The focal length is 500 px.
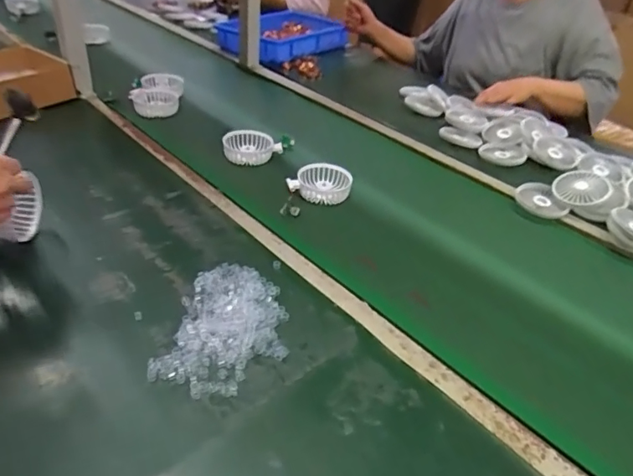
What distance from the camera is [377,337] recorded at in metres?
0.579

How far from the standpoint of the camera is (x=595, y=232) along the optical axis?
0.800 metres

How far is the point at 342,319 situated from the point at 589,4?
1041mm

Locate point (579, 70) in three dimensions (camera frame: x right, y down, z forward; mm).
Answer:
(616, -391, 1168)

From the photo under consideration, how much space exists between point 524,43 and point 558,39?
0.084m

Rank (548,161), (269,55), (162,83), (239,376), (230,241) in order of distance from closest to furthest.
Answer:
(239,376)
(230,241)
(548,161)
(162,83)
(269,55)

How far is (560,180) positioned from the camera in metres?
0.861

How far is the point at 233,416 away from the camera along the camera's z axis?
480 mm

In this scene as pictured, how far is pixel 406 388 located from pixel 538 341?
19.7 centimetres

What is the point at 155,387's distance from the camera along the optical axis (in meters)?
0.513

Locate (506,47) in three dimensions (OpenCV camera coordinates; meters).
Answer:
(0.466, -0.466, 1.221)

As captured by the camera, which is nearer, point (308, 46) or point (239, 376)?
point (239, 376)

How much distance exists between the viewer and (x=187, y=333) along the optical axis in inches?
21.59

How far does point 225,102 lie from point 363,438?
1.043 metres

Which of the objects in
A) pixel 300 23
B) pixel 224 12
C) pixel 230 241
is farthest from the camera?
pixel 224 12

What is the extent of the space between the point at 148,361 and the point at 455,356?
369mm

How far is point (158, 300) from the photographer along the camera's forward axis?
1.964 feet

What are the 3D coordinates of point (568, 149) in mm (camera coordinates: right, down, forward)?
(491, -172, 972)

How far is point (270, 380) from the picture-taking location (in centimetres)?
51.7

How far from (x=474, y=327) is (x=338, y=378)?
0.215 metres

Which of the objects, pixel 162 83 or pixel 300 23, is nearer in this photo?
pixel 162 83

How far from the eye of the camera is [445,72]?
1.461m

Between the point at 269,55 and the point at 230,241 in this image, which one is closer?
the point at 230,241
